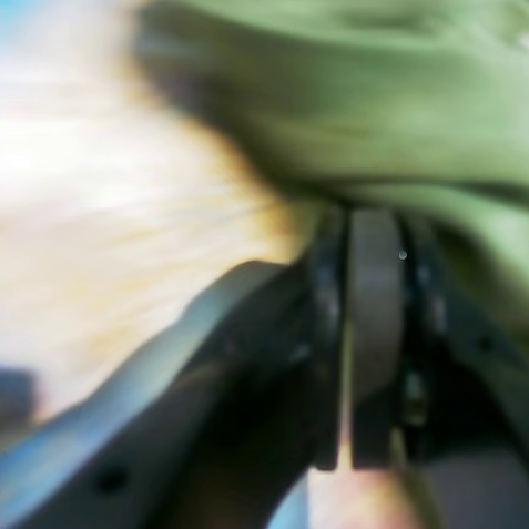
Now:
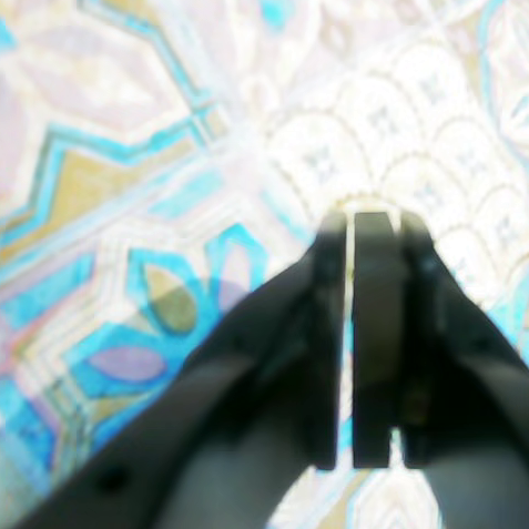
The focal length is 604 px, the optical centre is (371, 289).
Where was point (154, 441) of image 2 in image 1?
on the gripper
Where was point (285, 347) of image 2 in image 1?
on the gripper
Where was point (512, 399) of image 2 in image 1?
on the gripper
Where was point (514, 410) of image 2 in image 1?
on the gripper
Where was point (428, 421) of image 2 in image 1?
on the gripper
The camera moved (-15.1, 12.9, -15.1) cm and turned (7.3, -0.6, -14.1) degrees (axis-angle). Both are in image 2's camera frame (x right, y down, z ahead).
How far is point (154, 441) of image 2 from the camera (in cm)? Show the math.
Match in image 1: it moves with the camera, so can't triangulate
Estimated depth ≈ 6.8 cm
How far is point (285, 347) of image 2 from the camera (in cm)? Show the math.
Match in image 1: it moves with the camera, so can't triangulate
Estimated depth ≈ 8.7 cm
